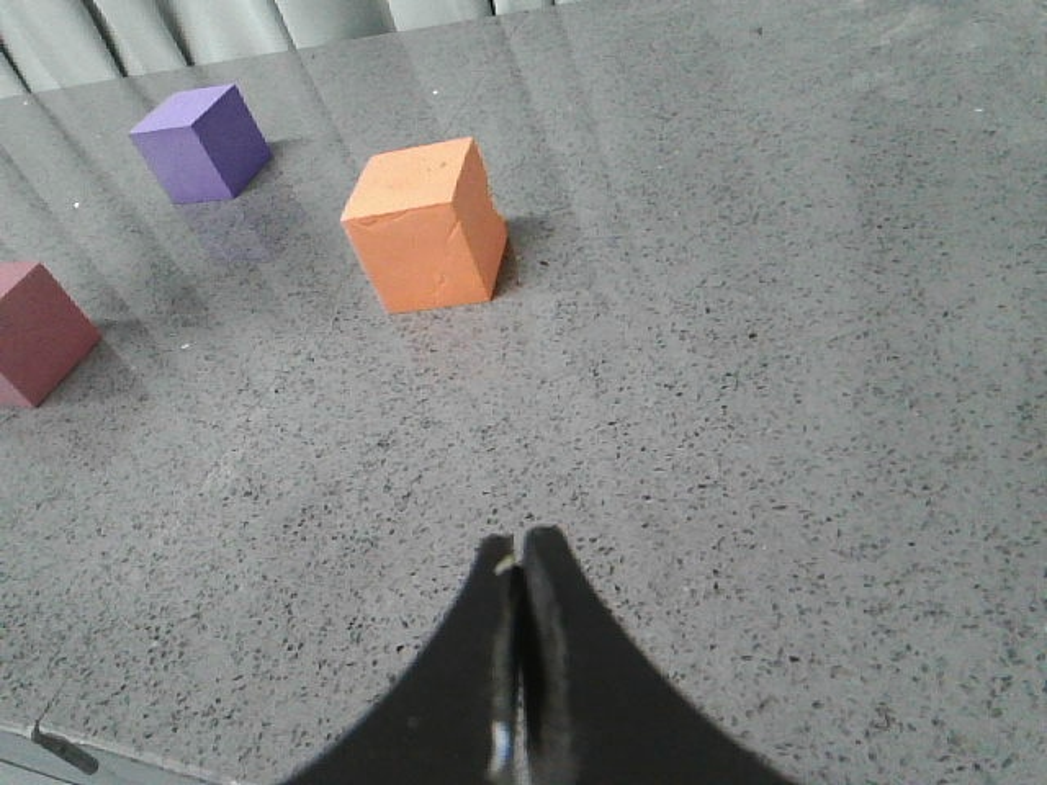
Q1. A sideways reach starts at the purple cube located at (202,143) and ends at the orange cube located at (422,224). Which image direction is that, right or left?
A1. right

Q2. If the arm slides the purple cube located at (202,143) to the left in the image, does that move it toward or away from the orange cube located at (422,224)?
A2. away from

